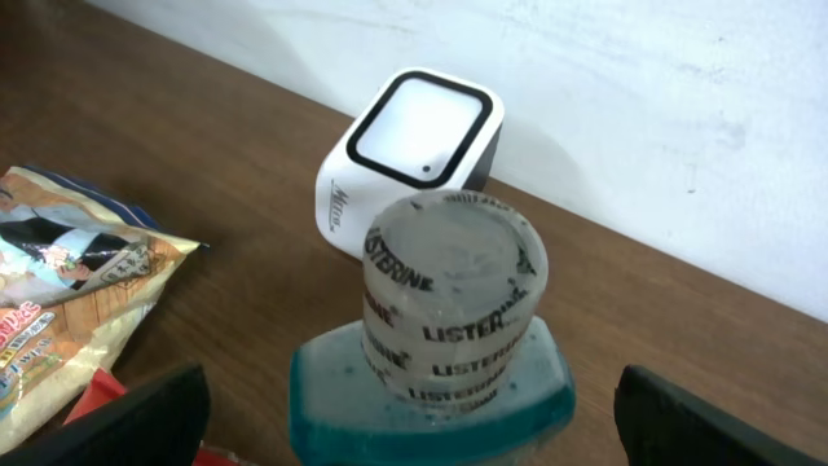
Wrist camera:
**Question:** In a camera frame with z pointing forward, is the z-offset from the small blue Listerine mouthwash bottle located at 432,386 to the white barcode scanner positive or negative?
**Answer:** positive

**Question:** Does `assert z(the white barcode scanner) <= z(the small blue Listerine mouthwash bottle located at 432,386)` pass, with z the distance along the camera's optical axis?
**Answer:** no

